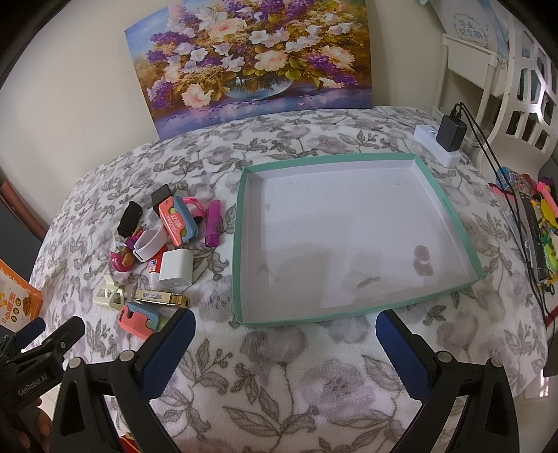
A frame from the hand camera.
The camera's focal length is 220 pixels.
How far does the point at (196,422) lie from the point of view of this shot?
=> It's about 5.8 inches away.
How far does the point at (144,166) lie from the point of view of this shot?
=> It's about 18.4 inches away.
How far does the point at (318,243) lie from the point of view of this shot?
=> It's about 10.3 inches away.
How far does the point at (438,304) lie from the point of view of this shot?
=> It's about 7.5 inches away.
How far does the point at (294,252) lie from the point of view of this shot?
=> It's about 10.2 inches away.
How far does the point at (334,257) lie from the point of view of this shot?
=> It's about 9.7 inches away.
